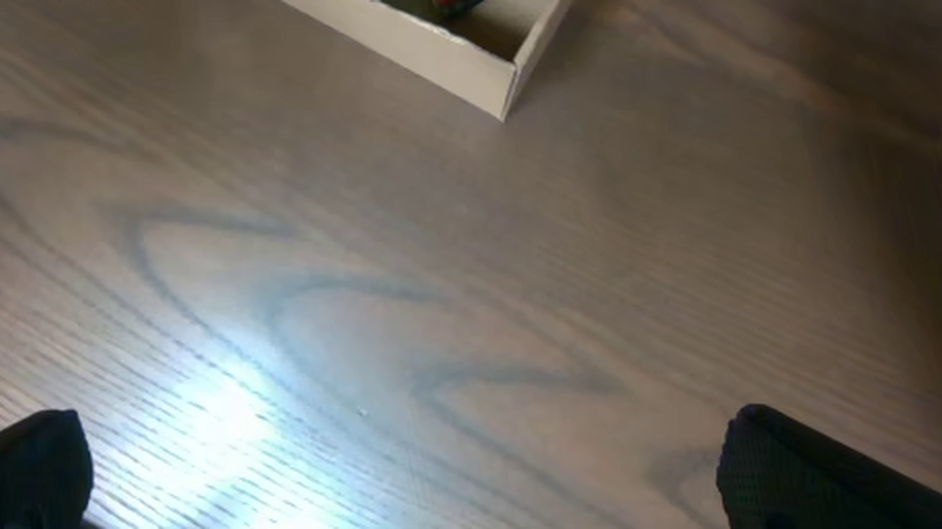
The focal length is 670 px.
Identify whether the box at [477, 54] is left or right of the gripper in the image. right
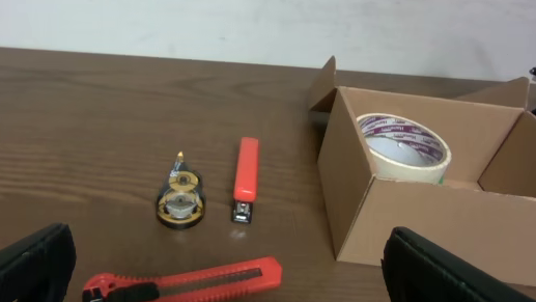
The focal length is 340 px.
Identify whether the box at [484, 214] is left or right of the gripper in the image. right
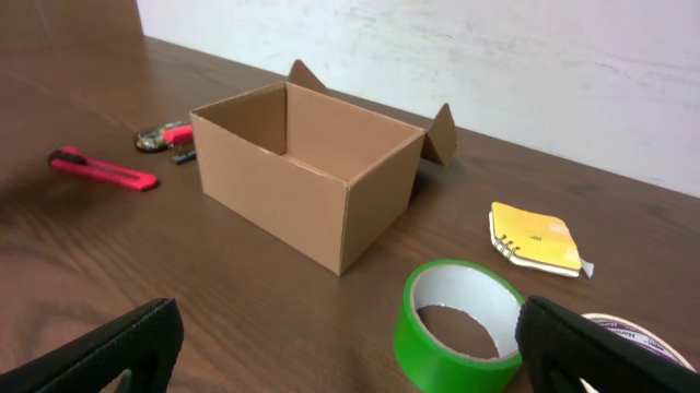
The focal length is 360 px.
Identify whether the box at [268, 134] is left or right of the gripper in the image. left
